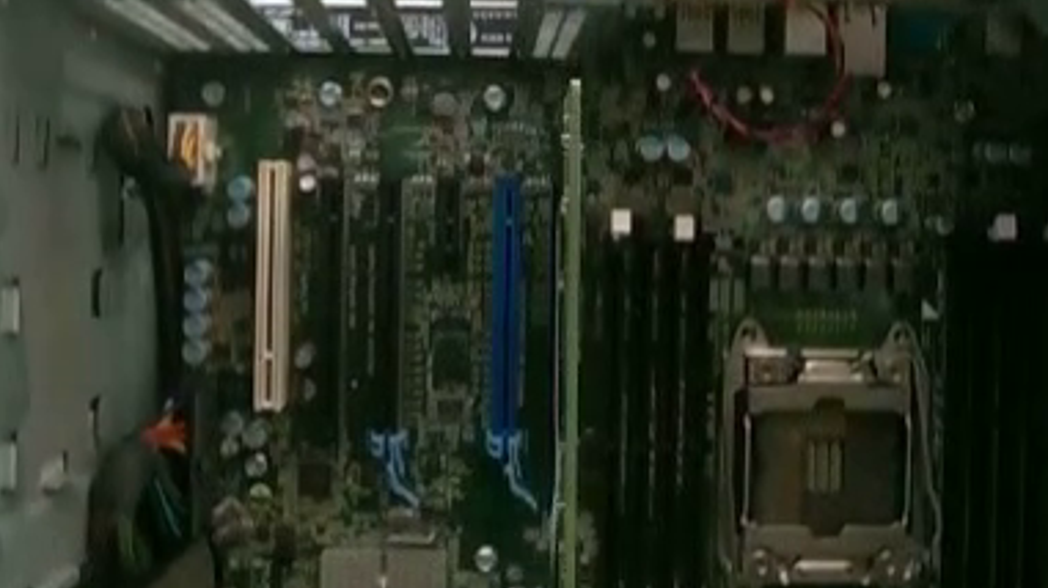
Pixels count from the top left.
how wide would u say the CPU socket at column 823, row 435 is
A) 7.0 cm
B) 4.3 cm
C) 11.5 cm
A)
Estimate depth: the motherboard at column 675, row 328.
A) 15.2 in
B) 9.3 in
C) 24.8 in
A)
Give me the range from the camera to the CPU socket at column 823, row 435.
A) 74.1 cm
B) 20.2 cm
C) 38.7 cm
C)
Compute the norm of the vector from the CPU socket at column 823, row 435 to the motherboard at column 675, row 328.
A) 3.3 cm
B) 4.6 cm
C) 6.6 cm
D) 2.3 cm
C)
